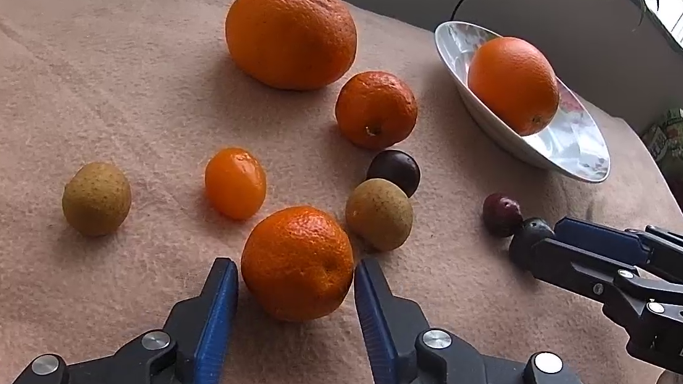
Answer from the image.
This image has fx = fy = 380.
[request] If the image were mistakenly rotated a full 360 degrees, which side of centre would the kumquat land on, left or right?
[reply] left
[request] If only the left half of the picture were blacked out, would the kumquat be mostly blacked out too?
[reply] yes
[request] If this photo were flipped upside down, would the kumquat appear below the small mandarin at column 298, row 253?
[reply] yes
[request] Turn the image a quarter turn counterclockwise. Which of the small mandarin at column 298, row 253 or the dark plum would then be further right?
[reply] the small mandarin
